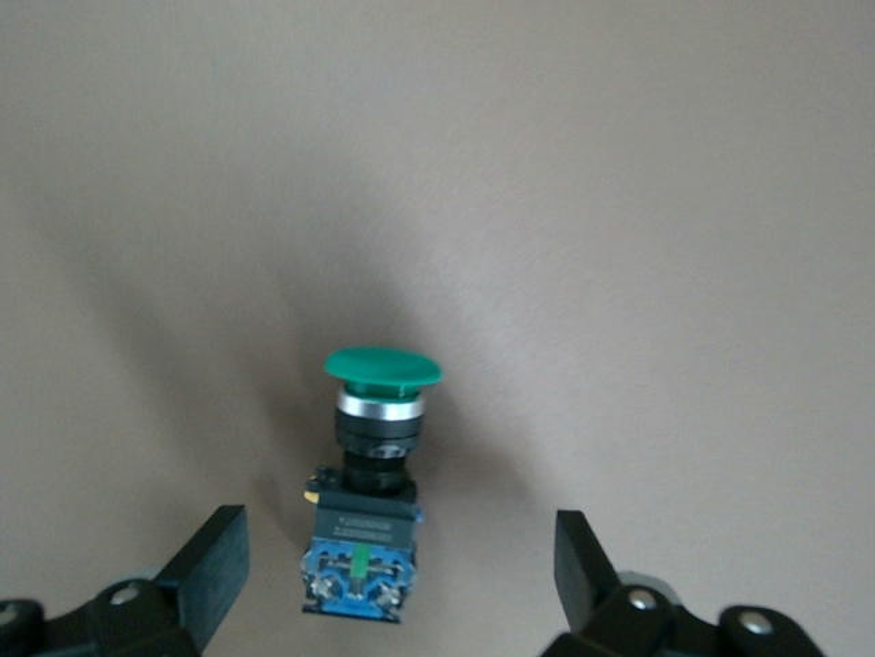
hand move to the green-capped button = Left 0.8 cm / up 4.6 cm / forward 0.5 cm.
